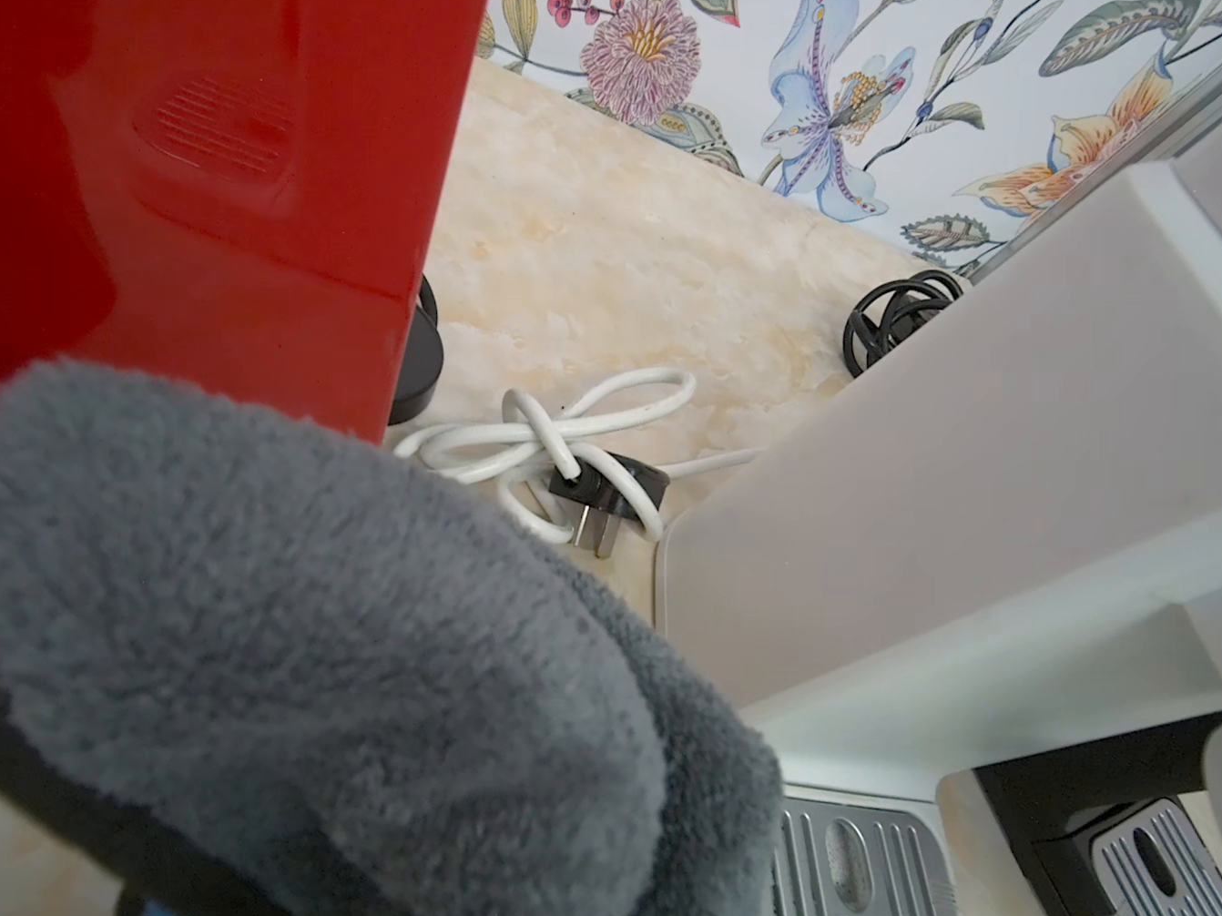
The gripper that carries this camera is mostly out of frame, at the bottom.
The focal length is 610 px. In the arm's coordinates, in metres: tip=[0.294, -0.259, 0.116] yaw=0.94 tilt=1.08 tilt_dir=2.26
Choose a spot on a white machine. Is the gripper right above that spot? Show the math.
White machine: at (1079, 534)
Where the gripper would land: (376, 899)
Error right in the image ≈ 0.110 m
Error up in the image ≈ 0.061 m
Image right, in the arm's axes = (cos(yaw), sin(yaw)) = (cos(0.94), sin(0.94)) = (0.590, 0.808)
Image up, in the arm's axes = (-sin(yaw), cos(yaw)) = (-0.808, 0.590)
Move = error right × image right + error up × image up = 0.110 × (0.590, 0.808) + 0.061 × (-0.808, 0.590) = (0.016, 0.125) m
Target = tip + move = (0.294, -0.259) + (0.016, 0.125) = (0.310, -0.134) m
Length of the move = √(0.016² + 0.125²) = 0.126 m
Lined up (within 0.02 m)? 0.126 ≥ 0.02, so no
